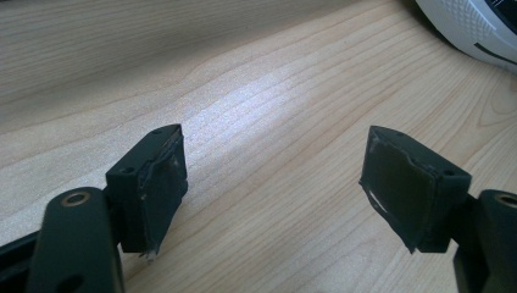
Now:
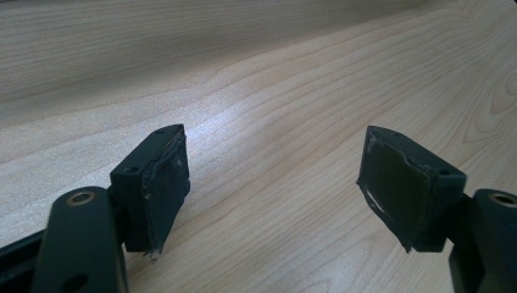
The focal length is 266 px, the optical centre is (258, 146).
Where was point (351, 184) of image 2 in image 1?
[349, 183]
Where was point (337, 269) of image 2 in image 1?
[333, 278]
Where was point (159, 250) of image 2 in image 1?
on the gripper
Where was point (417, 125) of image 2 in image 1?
[423, 111]
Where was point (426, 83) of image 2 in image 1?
[433, 64]
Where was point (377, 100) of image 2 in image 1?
[376, 87]
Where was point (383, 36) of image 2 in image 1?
[382, 14]
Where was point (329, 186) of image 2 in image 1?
[323, 186]
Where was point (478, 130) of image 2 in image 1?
[495, 111]
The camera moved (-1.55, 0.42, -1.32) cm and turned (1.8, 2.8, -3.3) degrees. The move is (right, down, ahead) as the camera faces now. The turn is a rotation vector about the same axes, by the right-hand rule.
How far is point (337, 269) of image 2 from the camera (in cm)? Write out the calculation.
Match in image 1: (333, 278)
Lens distortion: small
Without the rotation = (333, 278) rotated by (-1.8, -2.8, 3.3) degrees = (312, 291)
Shift in x = 312 - 337 = -25 px
Pixels from centre = 312 - 258 = 54 px
Depth = (focal length × move right - pixels from centre × move ahead) / shift = (266 × (-1.55) - 54 × (-1.32)) / (-25) = (-412.3 - (-71.28)) / (-25) = -341.02 / (-25) = 13.6 cm
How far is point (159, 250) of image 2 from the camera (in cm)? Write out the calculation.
Match in image 1: it moves with the camera, so can't triangulate
Depth by eye ≈ 7.7 cm
